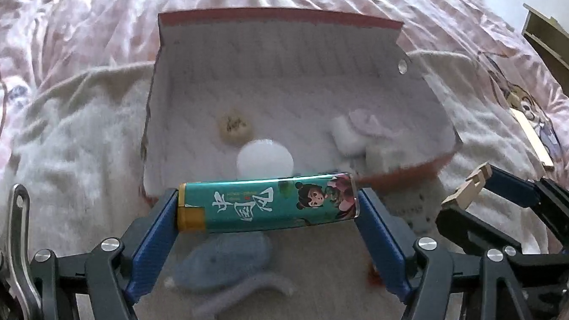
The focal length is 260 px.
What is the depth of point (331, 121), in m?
0.250
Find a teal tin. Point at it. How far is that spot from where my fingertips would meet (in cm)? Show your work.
Where the fingertips would meet: pixel (270, 190), depth ≈ 13.1 cm
Teal tin: pixel (257, 204), depth ≈ 10.5 cm
Forward = object depth - fingertip depth = 10.5 - 13.1 = -2.6 cm
Right of the fingertips ≈ -0.5 cm
Down from the fingertips ≈ 0.0 cm
Straight-line distance = sqrt(forward^2 + right^2 + down^2) = sqrt((-2.6)^2 + (-0.5)^2 + 0.0^2) = 2.6 cm
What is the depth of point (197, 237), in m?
0.179
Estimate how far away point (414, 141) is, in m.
0.264
